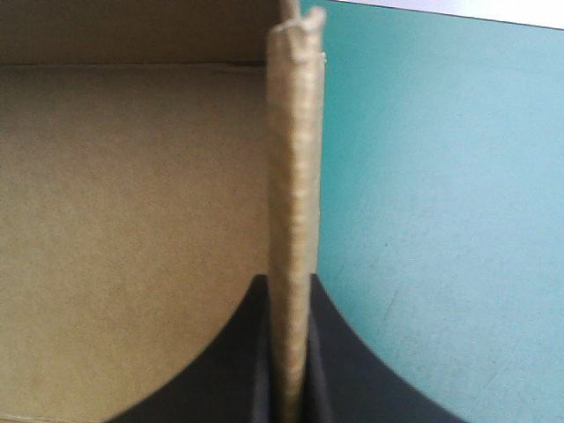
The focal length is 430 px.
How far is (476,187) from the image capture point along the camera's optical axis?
0.370 meters

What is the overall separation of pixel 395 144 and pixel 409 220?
75 mm

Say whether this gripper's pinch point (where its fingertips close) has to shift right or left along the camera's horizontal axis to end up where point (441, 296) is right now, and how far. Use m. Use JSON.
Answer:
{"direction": "right", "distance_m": 0.123}

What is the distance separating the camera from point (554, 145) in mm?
371

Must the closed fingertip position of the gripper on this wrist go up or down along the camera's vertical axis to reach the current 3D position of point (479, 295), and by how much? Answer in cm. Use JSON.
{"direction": "down", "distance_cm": 4.8}

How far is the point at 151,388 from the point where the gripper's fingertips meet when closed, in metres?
0.111

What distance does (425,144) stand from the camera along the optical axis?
397mm

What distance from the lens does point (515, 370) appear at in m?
0.310

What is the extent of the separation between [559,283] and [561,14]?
0.898 ft

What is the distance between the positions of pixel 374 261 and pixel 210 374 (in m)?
0.305

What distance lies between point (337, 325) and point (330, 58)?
0.408 m

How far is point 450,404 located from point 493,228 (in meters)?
0.138

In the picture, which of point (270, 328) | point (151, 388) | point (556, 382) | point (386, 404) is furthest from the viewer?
point (556, 382)

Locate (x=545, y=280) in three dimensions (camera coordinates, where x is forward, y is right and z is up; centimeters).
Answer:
(33.0, 19.9, -6.7)

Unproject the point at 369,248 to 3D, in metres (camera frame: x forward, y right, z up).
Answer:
(0.368, 0.075, -0.049)

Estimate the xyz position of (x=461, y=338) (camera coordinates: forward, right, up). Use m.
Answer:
(0.326, 0.134, -0.110)

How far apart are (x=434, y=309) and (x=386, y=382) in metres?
0.291

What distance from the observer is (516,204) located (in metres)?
0.358

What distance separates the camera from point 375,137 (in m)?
0.411

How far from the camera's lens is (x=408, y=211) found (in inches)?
14.74

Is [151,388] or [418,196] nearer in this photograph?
[151,388]

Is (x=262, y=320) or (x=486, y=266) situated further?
(x=486, y=266)

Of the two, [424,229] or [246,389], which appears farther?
[424,229]

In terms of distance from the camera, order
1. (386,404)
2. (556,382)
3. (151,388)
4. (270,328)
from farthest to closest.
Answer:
1. (556,382)
2. (151,388)
3. (270,328)
4. (386,404)

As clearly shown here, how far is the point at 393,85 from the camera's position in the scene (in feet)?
1.410

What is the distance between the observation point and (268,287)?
0.350ft

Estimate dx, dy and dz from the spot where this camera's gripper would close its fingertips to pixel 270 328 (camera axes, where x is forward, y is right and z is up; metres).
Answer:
(-0.034, -0.004, 0.004)
